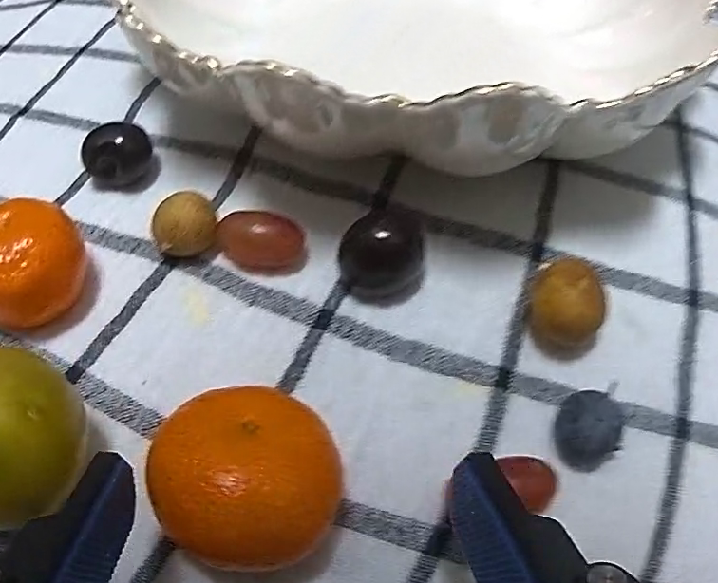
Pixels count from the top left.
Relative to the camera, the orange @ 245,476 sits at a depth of 0.12 m.
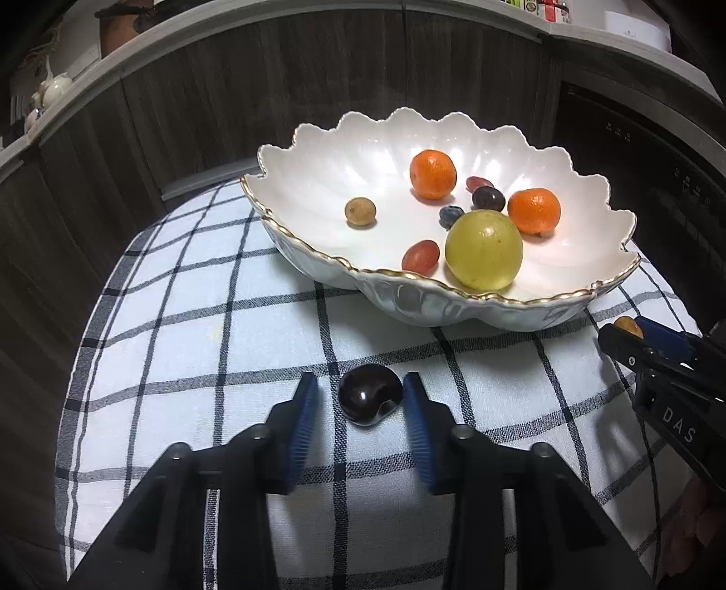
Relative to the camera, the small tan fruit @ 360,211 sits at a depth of 0.19 m.
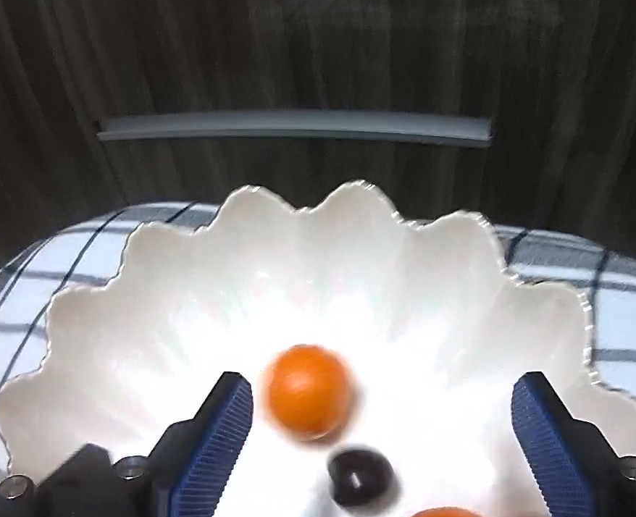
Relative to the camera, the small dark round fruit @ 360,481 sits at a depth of 0.17 m.
